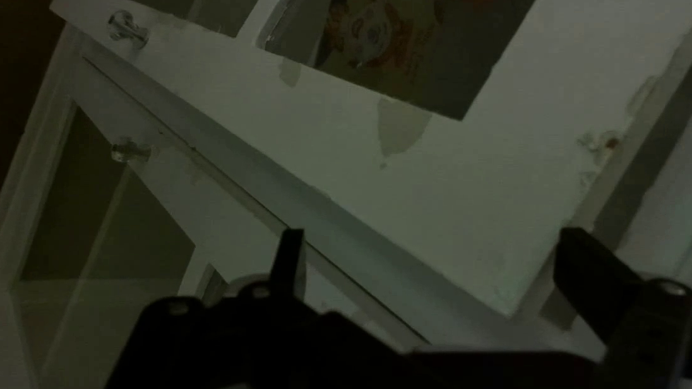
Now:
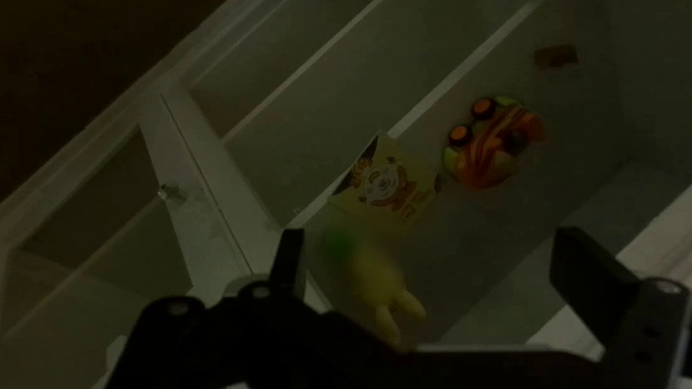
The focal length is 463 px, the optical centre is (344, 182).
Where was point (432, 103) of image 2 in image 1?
out of view
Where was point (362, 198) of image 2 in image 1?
[352, 62]
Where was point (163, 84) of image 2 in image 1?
[79, 43]
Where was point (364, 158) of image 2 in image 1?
[336, 4]
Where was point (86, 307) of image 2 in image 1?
[104, 312]
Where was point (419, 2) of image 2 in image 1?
out of view
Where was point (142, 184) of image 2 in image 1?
[105, 161]
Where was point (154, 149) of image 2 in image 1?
[97, 116]
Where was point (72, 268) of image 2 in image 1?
[75, 278]
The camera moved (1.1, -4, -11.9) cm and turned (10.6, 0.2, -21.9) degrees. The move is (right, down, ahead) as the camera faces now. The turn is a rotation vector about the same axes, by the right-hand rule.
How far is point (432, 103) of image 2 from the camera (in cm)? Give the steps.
In image 1: out of view, so can't triangulate
Depth by eye ≈ 54.2 cm
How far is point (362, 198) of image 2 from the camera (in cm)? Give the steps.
In image 1: (352, 62)
Lens distortion: small
With the camera's turn undone = (352, 62) rotated by (-10.6, -0.2, 21.9) degrees = (377, 159)
Parallax in y = 159 - 198 = -39 px
Pixels from centre = 159 - 182 = -23 px
Depth = (focal length · move down - pixels from centre · move ahead) / parallax = (463 · (-4) - (-23) · (-11.9)) / (-39) = (-1852 - 273.7) / (-39) = -2125.7 / (-39) = 54.5 cm
